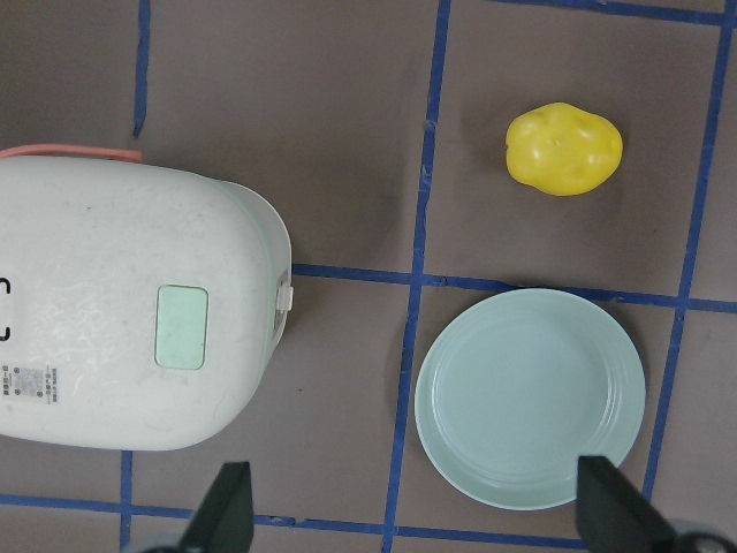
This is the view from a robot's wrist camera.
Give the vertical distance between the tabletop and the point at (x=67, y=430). 7.2in
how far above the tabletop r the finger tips 12.2in
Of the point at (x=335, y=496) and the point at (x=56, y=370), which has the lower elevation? the point at (x=335, y=496)
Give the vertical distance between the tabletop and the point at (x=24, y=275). 7.4in
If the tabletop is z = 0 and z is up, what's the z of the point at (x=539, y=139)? 1.8in
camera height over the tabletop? 18.1in
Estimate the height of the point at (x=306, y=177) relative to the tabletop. 0.0in
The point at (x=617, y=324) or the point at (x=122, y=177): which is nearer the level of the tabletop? the point at (x=617, y=324)
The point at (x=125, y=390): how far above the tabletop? 7.3in
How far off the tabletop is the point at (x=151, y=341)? 7.3in
